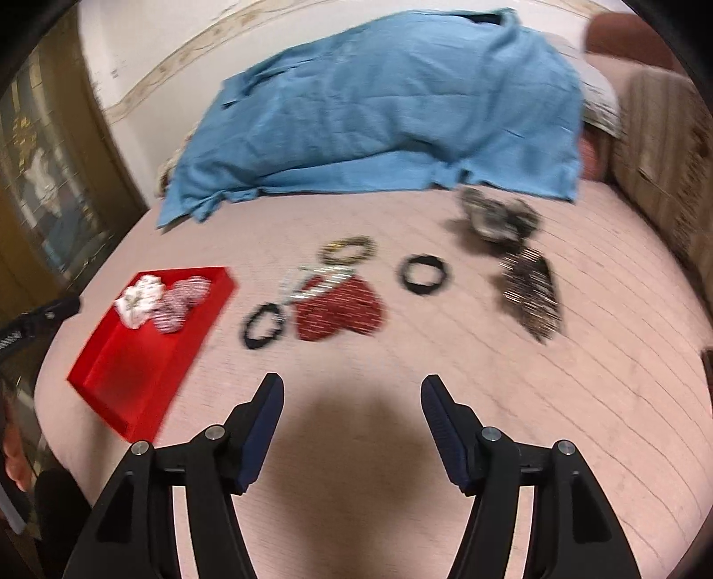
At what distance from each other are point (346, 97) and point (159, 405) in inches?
21.09

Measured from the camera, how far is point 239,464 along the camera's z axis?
0.064 metres

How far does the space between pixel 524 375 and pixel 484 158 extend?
41.8 cm

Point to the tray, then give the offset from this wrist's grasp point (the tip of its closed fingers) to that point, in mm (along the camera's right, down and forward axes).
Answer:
(134, 370), offset (-281, 44, 133)

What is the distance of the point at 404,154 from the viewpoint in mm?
441

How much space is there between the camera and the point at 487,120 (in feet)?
1.183

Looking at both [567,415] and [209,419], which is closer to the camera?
[567,415]

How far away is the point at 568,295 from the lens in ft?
0.723

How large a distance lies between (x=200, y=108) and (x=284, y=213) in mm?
762

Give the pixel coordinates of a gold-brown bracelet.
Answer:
(350, 250)

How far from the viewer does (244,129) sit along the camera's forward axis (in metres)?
0.489

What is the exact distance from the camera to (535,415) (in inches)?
6.34

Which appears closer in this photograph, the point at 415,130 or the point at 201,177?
the point at 415,130

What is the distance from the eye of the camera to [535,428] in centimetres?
15.4

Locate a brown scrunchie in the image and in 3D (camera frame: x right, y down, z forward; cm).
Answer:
[495, 214], at (15.3, -9.9, 25.1)

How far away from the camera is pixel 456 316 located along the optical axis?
24.1cm

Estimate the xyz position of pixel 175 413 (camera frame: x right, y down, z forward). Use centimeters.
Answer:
(-17.9, 10.8, 21.9)

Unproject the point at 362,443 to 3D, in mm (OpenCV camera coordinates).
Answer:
(7, 99, 181)

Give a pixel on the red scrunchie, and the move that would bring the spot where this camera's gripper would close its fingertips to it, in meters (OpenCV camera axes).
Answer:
(341, 307), offset (-0.010, -0.036, 0.114)

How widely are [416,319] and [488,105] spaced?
0.419 m

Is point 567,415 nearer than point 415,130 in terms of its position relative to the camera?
Yes

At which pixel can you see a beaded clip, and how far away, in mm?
(530, 290), 201 mm
